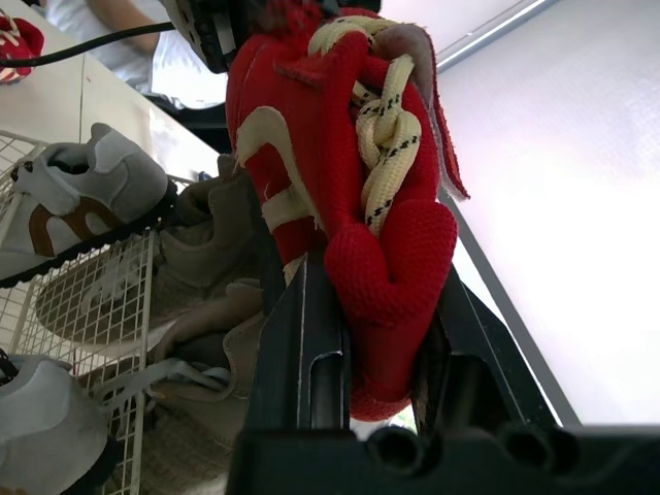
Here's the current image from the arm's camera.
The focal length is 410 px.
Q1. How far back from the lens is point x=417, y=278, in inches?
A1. 2.4 in

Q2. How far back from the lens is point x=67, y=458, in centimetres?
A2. 15.9 cm

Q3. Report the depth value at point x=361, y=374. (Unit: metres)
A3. 0.070 m

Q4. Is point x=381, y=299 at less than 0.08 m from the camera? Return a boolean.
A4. true

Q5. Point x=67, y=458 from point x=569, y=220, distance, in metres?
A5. 0.950 m

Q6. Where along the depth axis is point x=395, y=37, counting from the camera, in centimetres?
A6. 9.3 cm

